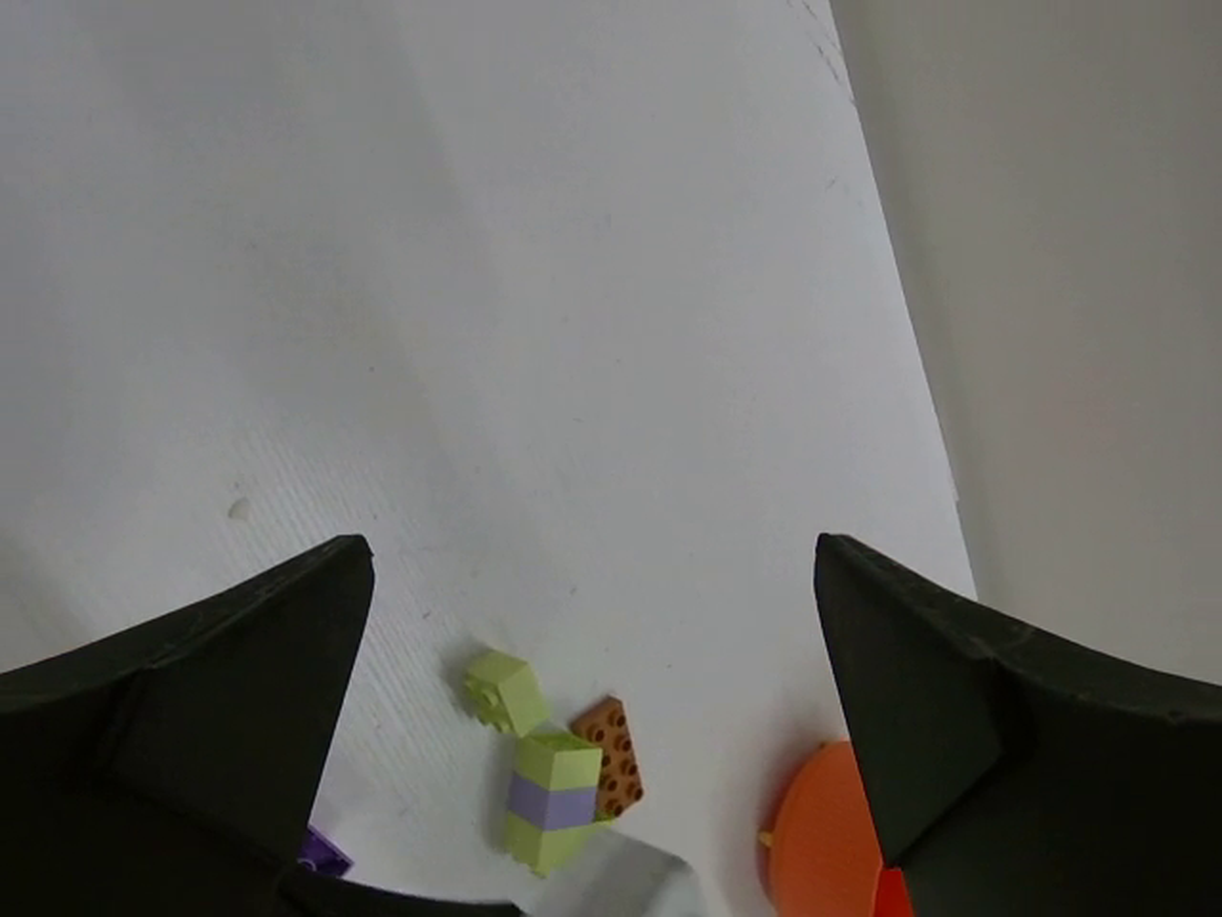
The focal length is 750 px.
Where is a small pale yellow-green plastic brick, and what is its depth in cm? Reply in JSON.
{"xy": [503, 686], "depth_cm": 34.4}
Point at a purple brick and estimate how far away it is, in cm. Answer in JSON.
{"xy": [548, 810], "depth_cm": 36.4}
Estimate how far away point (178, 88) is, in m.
0.280
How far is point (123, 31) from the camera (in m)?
0.268
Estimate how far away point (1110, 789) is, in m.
0.061
